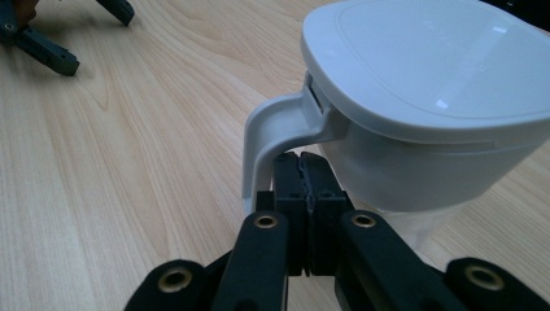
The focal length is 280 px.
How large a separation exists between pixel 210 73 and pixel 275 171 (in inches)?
7.92

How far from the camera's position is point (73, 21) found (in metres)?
0.31

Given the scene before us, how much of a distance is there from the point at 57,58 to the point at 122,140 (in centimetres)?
9.9

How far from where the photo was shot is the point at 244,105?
9.49 inches

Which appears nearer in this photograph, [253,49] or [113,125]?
[113,125]

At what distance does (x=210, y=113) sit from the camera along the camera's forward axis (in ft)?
0.77

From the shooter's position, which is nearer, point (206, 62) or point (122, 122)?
point (122, 122)

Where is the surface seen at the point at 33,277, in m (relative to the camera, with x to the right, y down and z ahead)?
(-0.130, 0.066, 0.151)

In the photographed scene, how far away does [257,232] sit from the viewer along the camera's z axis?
0.219 feet

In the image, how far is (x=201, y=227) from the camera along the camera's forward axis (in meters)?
0.17

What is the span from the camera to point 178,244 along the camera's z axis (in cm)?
16.5

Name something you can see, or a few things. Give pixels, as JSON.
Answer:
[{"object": "flat white lid", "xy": [428, 61]}]

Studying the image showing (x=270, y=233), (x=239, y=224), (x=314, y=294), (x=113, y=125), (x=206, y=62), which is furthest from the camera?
(x=206, y=62)

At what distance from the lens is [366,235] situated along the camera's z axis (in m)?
0.07

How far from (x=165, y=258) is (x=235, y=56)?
20.4 centimetres

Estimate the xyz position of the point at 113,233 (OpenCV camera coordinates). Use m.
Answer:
(-0.096, 0.047, 0.168)

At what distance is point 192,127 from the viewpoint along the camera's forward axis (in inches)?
8.76
